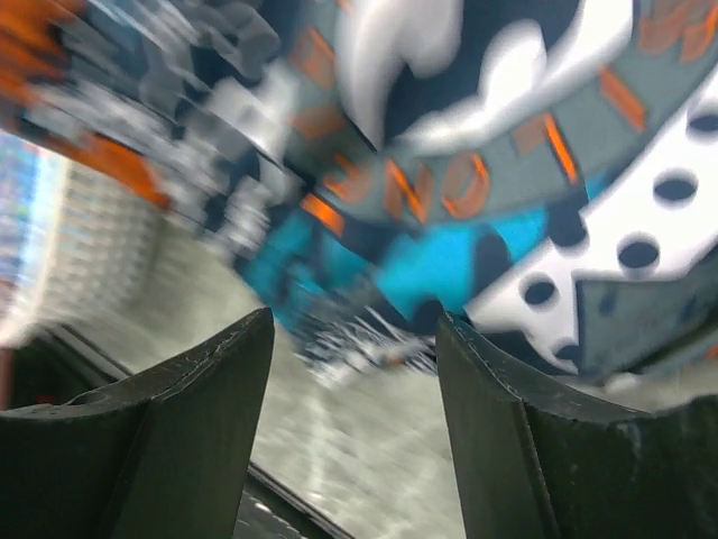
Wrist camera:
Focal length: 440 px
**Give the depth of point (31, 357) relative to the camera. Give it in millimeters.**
427

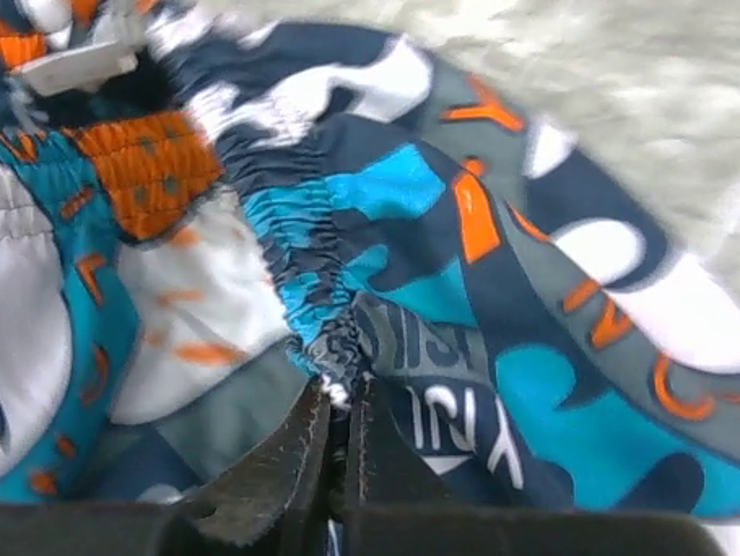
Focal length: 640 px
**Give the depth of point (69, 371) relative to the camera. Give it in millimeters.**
171

